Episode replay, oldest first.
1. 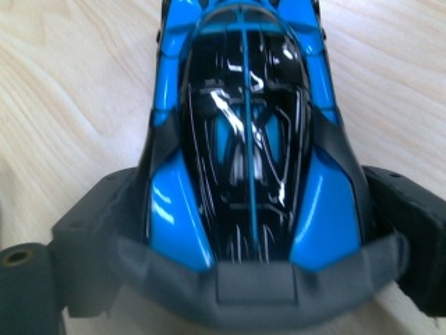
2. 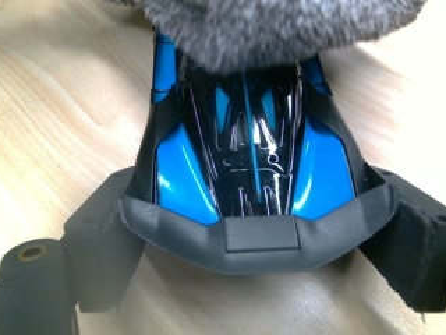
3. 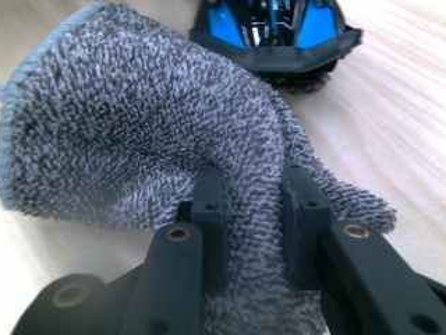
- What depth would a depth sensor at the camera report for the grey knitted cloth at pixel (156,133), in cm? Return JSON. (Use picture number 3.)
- {"result_cm": 8.9}
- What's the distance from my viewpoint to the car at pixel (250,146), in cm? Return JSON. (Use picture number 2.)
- {"result_cm": 7.5}
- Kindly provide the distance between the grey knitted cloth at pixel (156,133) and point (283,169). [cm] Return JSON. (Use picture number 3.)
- {"result_cm": 4.0}
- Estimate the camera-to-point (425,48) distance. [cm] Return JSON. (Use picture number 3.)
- {"result_cm": 15.6}
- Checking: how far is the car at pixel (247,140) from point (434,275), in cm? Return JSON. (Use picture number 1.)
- {"result_cm": 5.1}
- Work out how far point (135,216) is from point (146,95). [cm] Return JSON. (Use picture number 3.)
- {"result_cm": 3.7}
